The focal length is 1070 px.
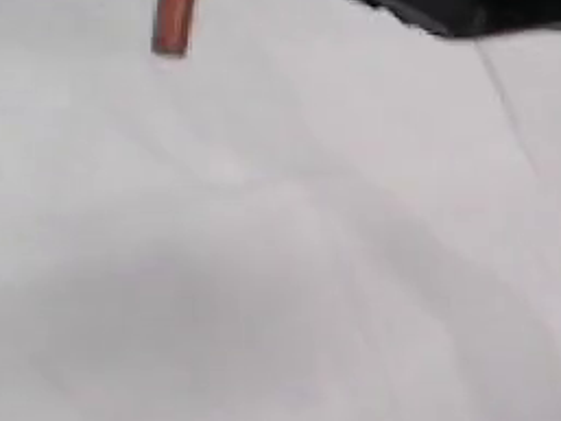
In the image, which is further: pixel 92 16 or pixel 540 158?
pixel 540 158

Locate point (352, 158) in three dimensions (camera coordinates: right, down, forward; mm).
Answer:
(47, -34, 701)

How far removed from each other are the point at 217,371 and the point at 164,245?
6.9 centimetres

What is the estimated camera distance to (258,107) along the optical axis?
2.150 ft

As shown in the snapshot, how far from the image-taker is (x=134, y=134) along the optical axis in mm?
572

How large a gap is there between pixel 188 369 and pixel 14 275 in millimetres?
95

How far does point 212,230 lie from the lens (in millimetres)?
580

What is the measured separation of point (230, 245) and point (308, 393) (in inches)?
3.53

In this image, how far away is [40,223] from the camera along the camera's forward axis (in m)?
0.505

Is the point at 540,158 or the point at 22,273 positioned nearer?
the point at 22,273

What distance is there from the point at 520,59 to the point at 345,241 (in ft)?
0.966

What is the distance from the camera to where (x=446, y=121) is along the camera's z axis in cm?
80.9

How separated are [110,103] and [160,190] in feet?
0.169

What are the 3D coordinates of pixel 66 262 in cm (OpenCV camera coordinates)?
(-9.6, 2.4, 50.6)

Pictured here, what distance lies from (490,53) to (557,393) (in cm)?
29.4

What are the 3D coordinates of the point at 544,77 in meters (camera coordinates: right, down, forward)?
(0.212, -0.108, 0.851)

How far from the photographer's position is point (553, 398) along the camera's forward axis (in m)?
0.738

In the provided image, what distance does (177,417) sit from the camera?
508 millimetres

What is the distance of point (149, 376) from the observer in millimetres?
508

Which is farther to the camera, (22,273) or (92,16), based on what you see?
(92,16)

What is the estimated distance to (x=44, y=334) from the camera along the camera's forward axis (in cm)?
48.0

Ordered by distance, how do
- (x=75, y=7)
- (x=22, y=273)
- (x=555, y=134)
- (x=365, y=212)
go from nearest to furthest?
(x=22, y=273) → (x=75, y=7) → (x=365, y=212) → (x=555, y=134)

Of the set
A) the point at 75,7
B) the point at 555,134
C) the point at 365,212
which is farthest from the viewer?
the point at 555,134
